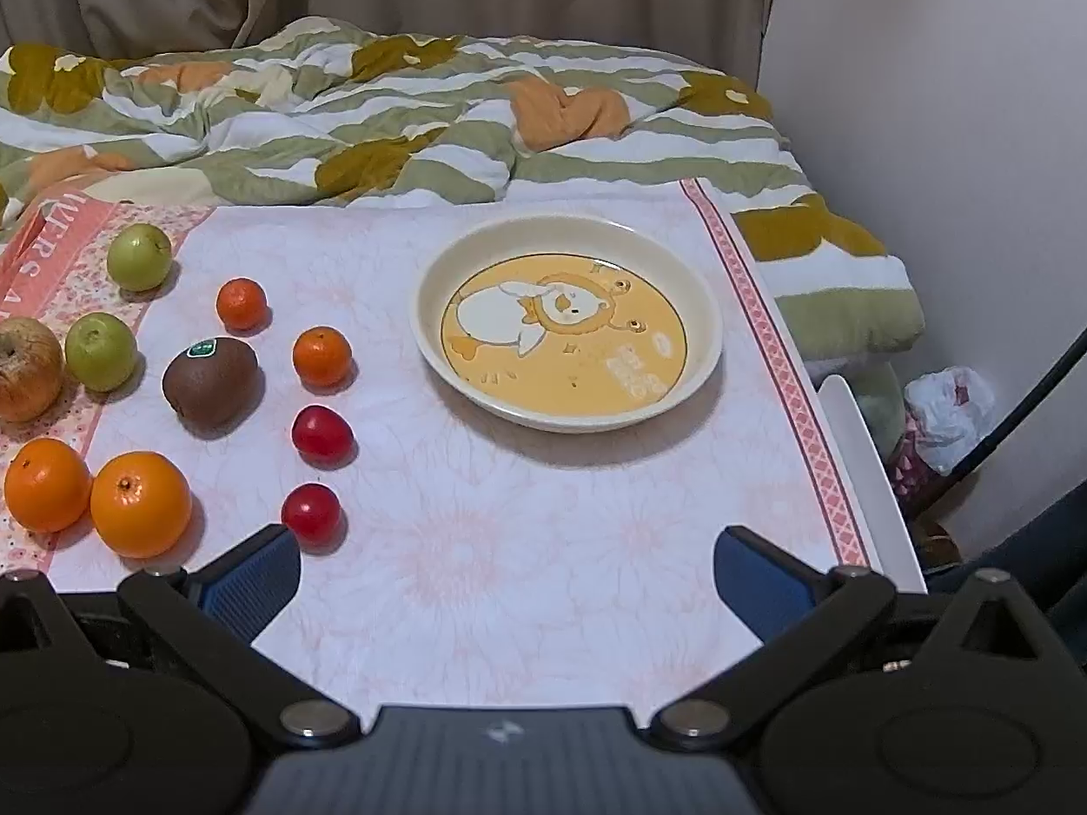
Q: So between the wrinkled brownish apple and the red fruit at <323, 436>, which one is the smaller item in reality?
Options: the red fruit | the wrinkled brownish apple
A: the red fruit
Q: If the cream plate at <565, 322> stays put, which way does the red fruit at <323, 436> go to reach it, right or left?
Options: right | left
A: right
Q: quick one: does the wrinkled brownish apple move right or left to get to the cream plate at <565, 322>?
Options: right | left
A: right
